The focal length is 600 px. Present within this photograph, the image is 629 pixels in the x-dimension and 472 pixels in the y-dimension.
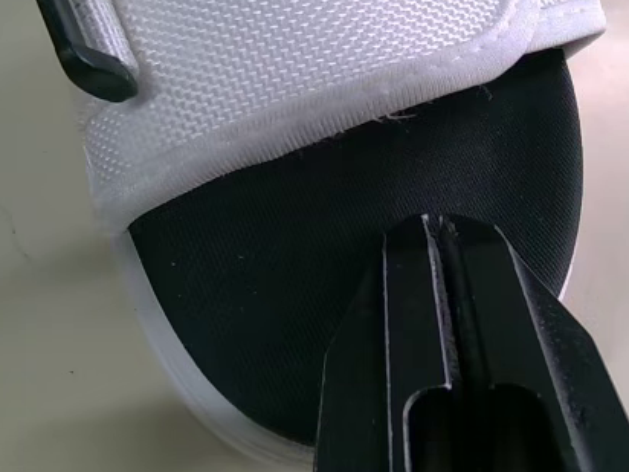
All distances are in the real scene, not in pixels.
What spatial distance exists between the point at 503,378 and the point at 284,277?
0.154ft

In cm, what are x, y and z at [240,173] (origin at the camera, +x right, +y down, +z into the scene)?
(-1.2, -1.0, 10.0)

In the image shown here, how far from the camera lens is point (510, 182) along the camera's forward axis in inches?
4.06

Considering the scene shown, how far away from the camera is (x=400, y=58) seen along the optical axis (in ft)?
0.277

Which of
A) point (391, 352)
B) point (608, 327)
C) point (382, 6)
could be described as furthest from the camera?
point (608, 327)

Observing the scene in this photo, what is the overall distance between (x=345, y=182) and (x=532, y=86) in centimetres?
4.1

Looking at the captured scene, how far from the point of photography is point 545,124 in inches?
4.16

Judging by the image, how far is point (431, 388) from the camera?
61mm

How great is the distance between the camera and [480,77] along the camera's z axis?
0.293 feet

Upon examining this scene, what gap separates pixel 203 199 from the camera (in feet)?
0.328

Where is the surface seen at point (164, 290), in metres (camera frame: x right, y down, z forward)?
(-0.024, 0.009, 0.099)

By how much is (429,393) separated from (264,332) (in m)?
0.042

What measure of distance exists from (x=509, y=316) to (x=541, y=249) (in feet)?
0.129

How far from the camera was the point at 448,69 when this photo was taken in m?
0.086

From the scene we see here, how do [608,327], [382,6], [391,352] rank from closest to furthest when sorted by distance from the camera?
[391,352]
[382,6]
[608,327]

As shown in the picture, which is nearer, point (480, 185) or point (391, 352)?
point (391, 352)

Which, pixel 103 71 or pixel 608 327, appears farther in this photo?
pixel 608 327

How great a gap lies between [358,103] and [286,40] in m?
0.014

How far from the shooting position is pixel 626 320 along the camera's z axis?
114 millimetres

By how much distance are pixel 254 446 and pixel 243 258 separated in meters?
0.030

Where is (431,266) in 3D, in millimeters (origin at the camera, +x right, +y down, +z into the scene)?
(15, 4, 77)

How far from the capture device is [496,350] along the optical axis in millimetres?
62
